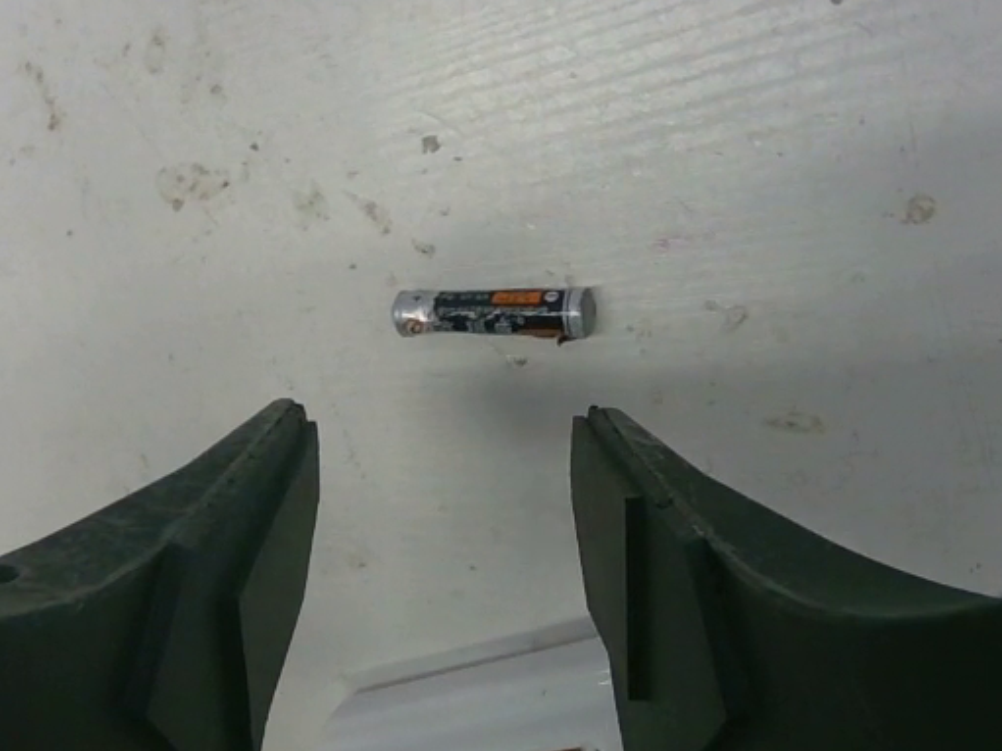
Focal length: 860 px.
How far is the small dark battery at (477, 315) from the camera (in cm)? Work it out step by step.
True size ~ 4.3 cm
Edges: (393, 315), (595, 315)
Size in pixels = 595 - 393 = 202 px
Depth = focal length * true size / size in pixels = 860 * 4.3 / 202 = 18.3 cm
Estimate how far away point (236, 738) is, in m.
0.100
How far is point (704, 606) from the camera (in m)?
0.076
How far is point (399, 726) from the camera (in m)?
0.193
